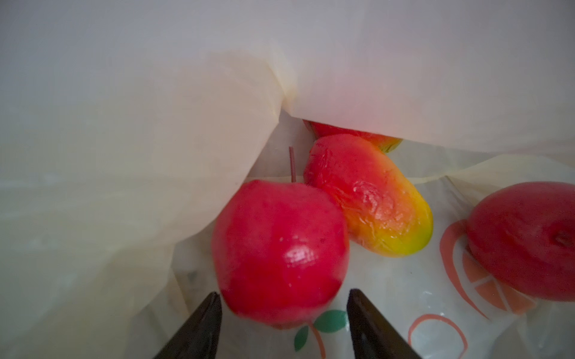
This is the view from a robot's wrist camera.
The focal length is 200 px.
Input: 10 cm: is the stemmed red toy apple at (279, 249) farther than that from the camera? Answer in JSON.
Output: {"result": false}
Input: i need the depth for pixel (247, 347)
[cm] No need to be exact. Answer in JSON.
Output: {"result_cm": 10}
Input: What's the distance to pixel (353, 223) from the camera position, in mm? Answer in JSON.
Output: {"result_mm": 111}
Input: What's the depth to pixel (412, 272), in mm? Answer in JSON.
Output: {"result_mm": 124}
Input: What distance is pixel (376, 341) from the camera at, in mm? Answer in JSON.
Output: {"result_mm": 66}
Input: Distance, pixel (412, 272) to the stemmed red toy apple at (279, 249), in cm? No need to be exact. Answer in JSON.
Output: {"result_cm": 10}
